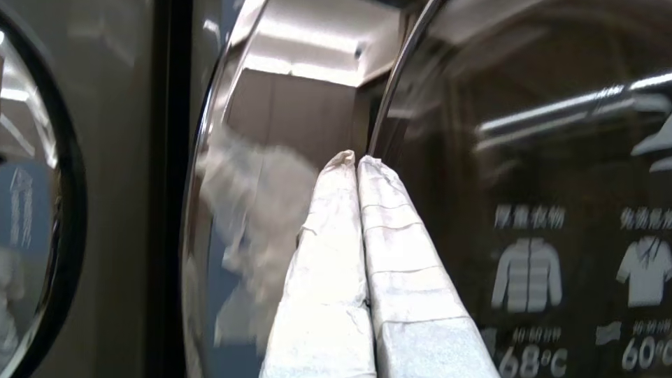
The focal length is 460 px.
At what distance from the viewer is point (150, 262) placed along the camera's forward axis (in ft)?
1.573

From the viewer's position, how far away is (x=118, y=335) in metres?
0.465

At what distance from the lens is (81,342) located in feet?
1.486

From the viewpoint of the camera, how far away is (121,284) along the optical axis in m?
0.469

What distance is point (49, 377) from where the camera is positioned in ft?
1.466

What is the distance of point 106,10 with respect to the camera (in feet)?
1.397
